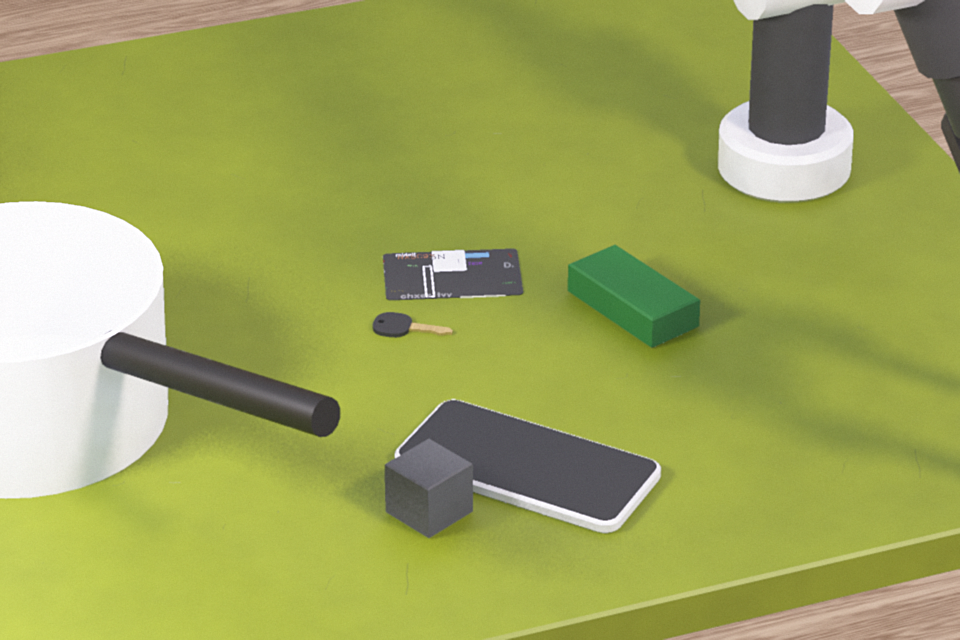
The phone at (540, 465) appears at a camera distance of 1.76 metres.
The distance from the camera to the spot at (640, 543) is 1.71 metres.
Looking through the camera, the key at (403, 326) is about 1.89 metres away.
